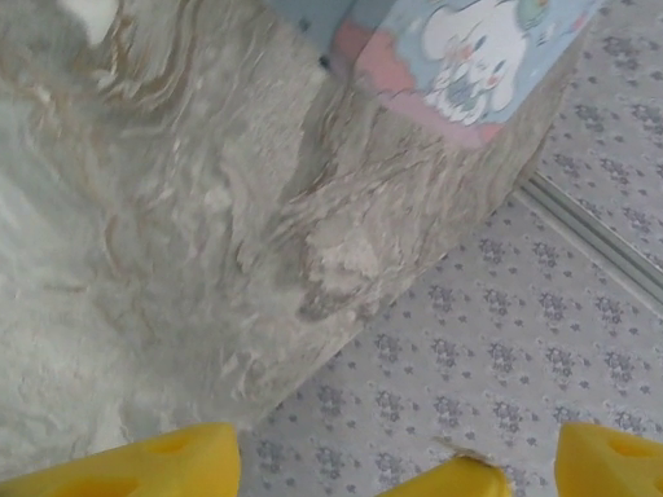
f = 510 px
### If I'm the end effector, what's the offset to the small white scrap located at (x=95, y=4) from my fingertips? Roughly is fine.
left by 11 cm, up by 8 cm and forward by 13 cm

